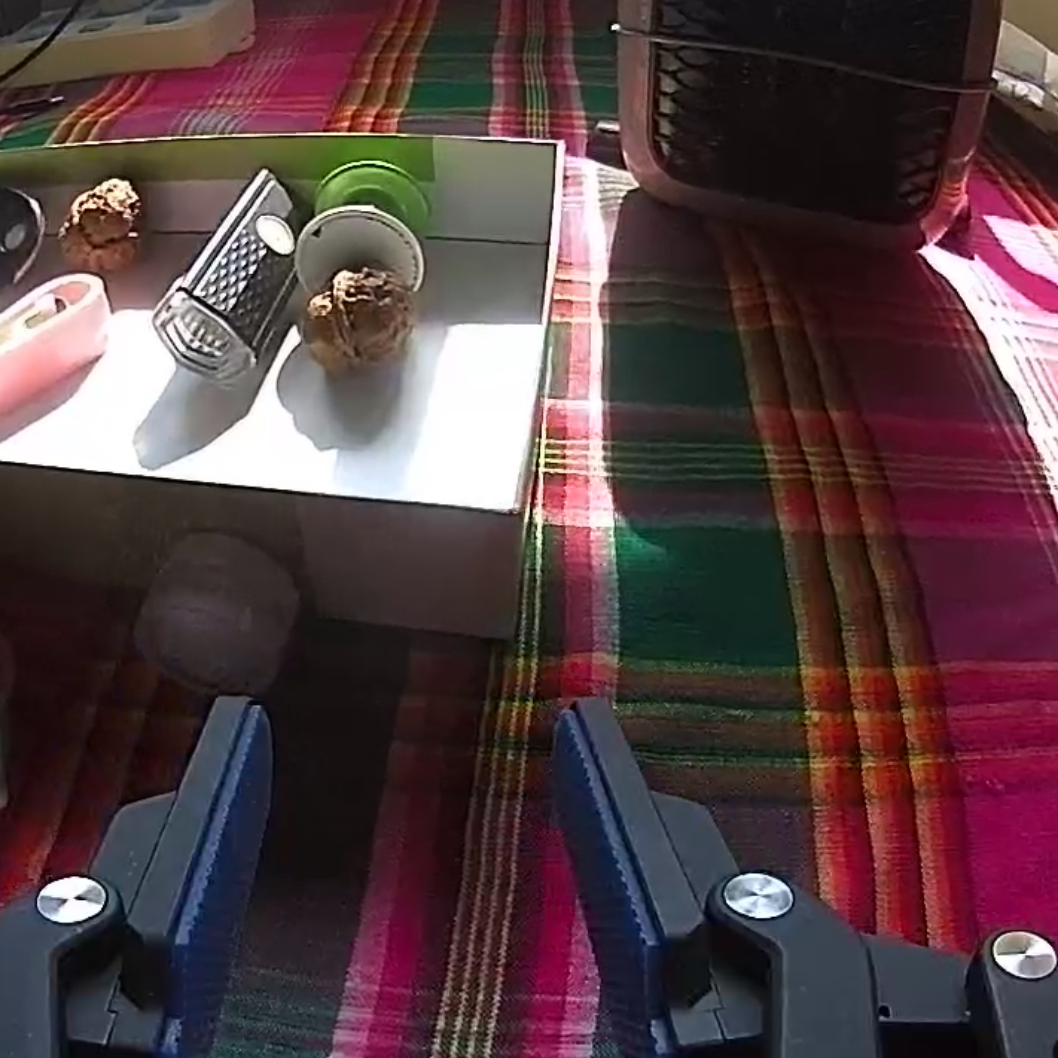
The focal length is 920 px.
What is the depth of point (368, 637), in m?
0.176
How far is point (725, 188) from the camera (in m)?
0.263
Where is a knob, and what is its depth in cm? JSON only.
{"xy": [213, 628], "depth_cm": 15.2}
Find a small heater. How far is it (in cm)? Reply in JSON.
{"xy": [813, 33], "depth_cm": 21.9}
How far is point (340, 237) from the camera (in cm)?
23.0
